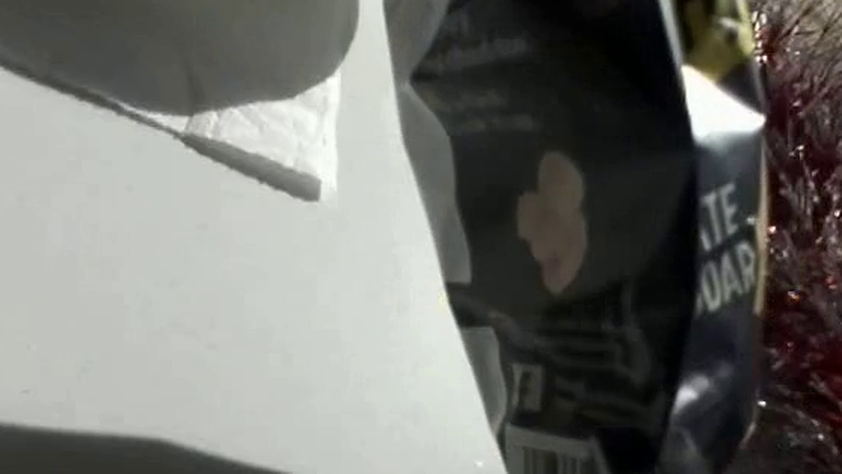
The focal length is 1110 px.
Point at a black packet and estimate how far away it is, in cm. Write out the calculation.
Location: (581, 98)
Edges: (420, 182), (762, 121)
Size in pixels = √((762 - 420)² + (182 - 121)²) = 347 px
Physical size ≈ 4.7 cm
Depth = focal length × physical size / size in pixels = 1110 × 4.7 / 347 = 15.0 cm
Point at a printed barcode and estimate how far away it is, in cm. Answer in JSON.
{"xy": [554, 465], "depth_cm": 16.2}
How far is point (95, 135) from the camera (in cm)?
23.8
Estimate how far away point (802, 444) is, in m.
0.332
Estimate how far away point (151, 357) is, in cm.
22.1
